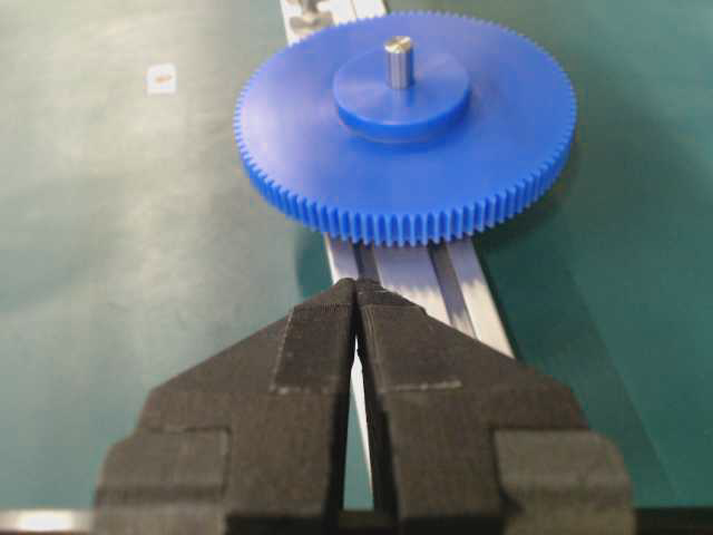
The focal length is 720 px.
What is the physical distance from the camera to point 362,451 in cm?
26.9

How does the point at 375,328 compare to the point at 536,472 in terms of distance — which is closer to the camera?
the point at 536,472

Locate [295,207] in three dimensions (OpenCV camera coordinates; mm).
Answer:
(-23, -29, 296)

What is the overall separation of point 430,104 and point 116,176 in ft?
0.601

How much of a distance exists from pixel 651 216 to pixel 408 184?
125mm

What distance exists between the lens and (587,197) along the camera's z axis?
1.144 ft

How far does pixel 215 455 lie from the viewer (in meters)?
0.080

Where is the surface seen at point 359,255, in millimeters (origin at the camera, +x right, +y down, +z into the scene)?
(3, -10, 329)

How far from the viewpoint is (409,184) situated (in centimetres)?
29.3

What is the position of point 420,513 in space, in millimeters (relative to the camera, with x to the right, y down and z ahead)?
(7, 25, 78)

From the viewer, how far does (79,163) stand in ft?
1.324

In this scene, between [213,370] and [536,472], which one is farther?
[213,370]

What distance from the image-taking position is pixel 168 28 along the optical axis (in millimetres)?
488

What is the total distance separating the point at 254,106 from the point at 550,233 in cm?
14.9

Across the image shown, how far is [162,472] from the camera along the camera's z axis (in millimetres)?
78

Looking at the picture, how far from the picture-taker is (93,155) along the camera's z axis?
40.7 cm

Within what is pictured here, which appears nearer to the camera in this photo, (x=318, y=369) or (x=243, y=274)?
(x=318, y=369)

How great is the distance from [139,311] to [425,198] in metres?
0.140

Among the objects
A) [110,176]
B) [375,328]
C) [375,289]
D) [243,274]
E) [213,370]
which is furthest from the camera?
[110,176]

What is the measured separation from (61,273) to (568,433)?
1.033 ft

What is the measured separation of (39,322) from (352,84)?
17.9cm

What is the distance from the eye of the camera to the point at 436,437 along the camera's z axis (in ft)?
0.281

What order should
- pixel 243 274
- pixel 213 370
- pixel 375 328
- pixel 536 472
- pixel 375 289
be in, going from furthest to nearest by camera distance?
pixel 243 274 → pixel 375 289 → pixel 375 328 → pixel 213 370 → pixel 536 472
